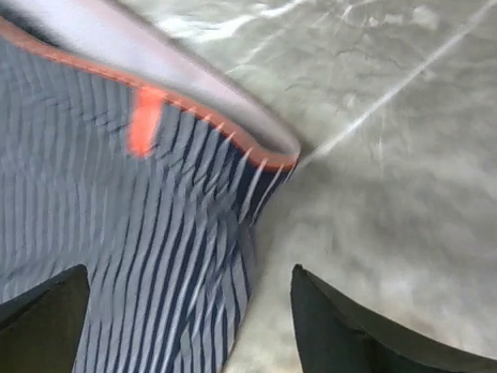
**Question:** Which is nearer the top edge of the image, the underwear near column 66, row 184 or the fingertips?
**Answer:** the underwear near column 66, row 184

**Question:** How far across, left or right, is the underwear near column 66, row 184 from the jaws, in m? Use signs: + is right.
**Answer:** -0.065

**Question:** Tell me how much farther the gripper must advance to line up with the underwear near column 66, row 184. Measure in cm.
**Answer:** 7.2

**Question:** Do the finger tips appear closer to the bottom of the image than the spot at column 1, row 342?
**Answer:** no

